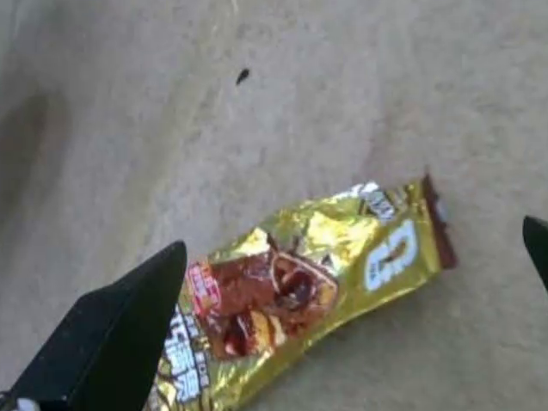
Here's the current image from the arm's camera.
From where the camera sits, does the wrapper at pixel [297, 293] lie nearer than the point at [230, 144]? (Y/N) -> Y
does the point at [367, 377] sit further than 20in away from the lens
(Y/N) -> N
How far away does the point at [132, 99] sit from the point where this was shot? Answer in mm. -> approximately 386mm
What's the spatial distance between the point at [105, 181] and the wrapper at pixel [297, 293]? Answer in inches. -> approximately 8in
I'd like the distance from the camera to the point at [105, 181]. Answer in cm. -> approximately 37cm
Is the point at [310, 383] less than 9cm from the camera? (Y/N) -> N
